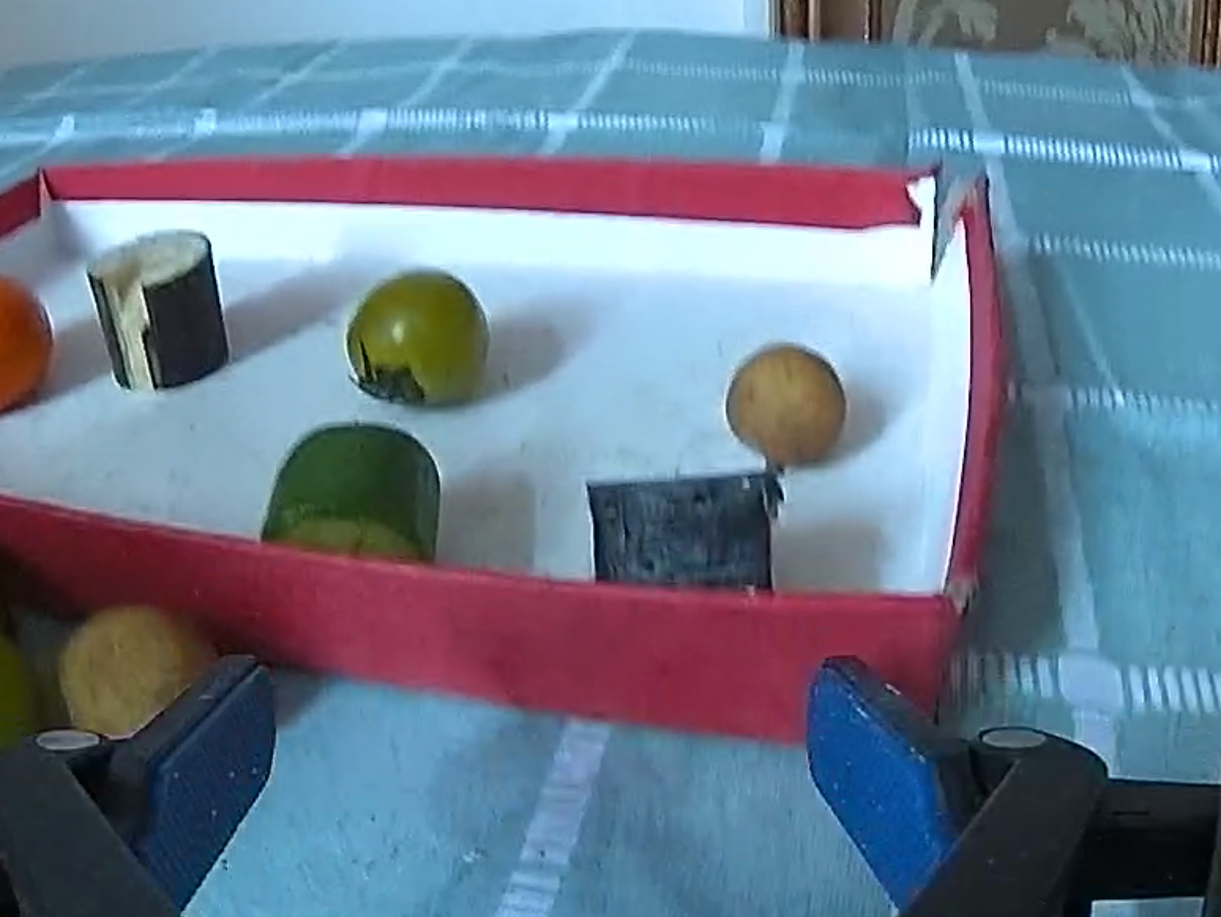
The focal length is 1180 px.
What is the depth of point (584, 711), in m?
0.193
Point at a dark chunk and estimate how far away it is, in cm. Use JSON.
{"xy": [685, 534], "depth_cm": 18.7}
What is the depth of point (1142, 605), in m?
0.208
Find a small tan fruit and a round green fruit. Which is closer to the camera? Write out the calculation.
Small tan fruit: at (784, 404), depth ≈ 24.5 cm
Round green fruit: at (417, 336), depth ≈ 27.5 cm
Compare the depths: 24.5 < 27.5
Closer: small tan fruit
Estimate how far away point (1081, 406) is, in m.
0.273
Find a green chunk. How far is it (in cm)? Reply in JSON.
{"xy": [354, 494], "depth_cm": 21.0}
